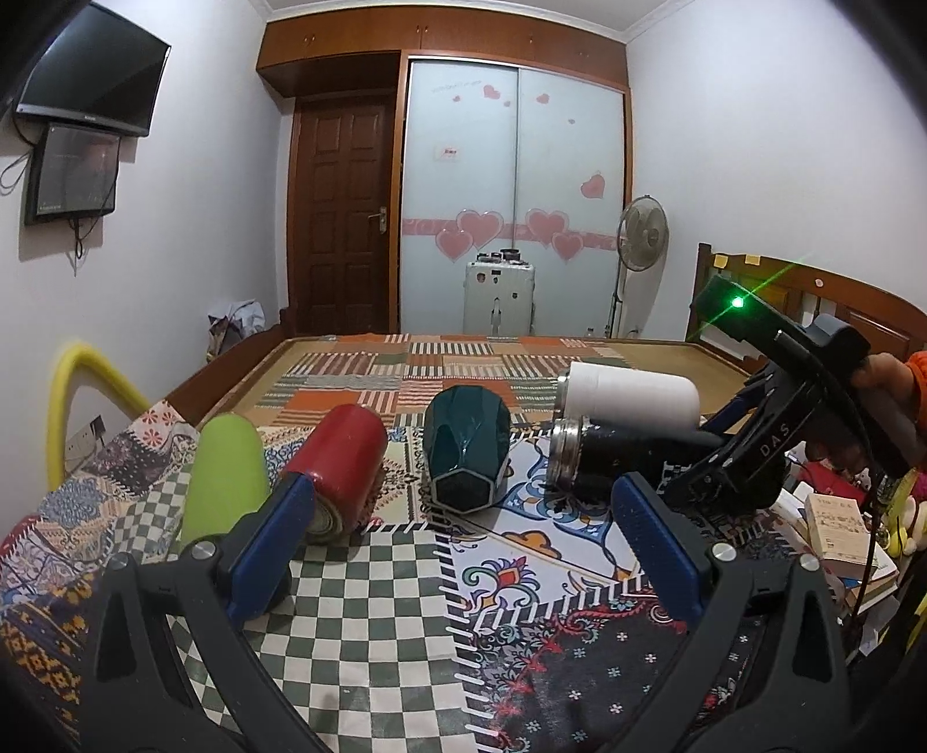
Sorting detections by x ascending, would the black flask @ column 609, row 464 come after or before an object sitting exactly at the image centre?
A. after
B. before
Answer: A
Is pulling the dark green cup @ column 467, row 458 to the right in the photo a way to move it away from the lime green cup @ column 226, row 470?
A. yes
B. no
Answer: A
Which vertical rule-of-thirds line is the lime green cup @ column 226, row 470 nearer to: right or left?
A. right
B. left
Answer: B
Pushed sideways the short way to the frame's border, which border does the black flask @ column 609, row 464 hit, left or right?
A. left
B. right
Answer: B
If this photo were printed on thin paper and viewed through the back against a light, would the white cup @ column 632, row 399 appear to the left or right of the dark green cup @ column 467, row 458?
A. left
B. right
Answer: A
